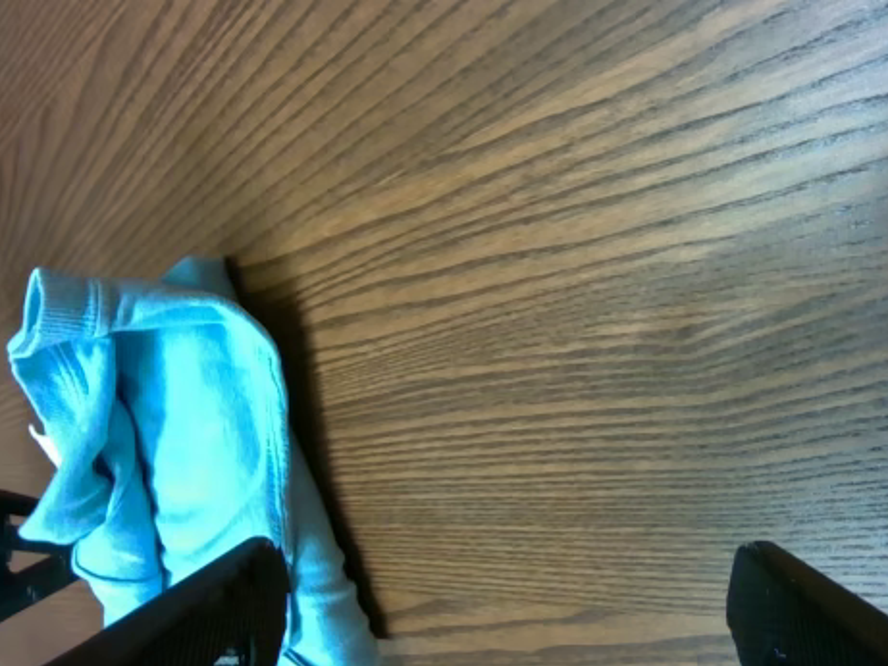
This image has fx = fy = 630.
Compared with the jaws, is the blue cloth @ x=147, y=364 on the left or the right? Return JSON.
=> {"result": "left"}
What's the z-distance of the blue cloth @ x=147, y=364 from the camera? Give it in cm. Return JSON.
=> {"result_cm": 26.0}
